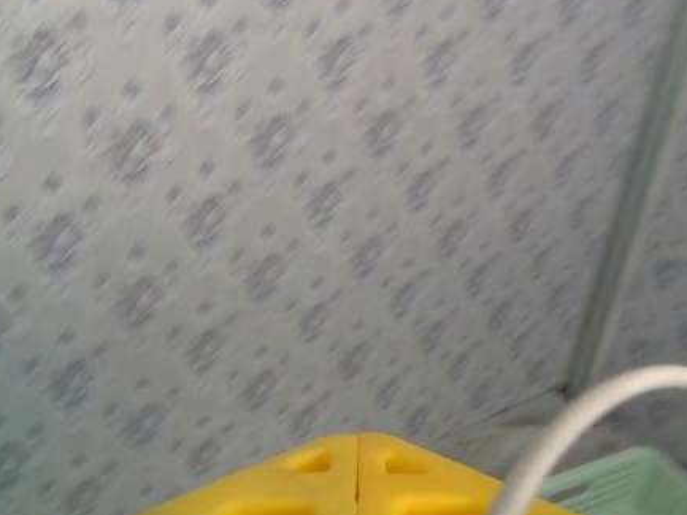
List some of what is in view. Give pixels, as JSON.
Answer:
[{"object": "pale cable", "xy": [656, 371]}]

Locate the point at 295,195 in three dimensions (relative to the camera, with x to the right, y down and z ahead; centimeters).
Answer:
(-4.3, -5.6, 55.8)

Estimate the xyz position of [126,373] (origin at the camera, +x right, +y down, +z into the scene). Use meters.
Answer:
(-0.187, 0.099, 0.539)

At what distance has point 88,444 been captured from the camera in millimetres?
548

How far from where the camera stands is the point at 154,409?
57.2 centimetres

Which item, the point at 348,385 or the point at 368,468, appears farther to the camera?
the point at 348,385

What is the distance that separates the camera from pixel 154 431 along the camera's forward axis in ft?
1.915

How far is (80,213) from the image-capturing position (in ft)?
1.501

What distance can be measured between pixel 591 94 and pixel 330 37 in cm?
37.5

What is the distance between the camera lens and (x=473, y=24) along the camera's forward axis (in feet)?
1.927

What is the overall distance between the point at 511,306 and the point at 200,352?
1.422 ft

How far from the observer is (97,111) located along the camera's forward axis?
17.11 inches

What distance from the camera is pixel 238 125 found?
0.498 m

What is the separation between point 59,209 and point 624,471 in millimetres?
660

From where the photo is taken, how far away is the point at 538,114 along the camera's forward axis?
2.273ft

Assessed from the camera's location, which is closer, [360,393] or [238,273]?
[238,273]

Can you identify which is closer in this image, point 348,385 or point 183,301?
point 183,301

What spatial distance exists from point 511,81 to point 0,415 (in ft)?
1.856
